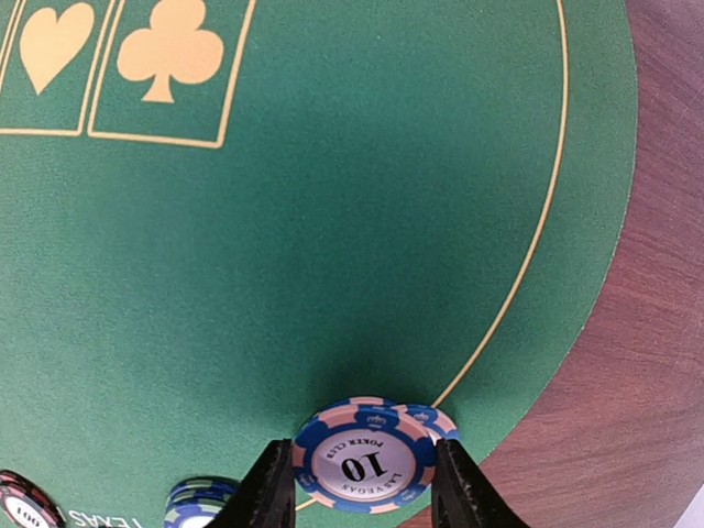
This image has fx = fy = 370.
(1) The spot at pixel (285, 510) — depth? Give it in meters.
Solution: 0.08 meters
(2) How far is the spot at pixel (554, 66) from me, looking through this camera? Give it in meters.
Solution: 0.10 meters
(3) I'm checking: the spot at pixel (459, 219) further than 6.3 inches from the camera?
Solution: no
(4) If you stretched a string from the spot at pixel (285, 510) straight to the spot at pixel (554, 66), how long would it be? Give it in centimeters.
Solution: 15 centimeters
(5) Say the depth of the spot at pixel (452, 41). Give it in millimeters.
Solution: 94 millimeters
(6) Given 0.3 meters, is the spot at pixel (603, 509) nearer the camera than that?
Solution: yes
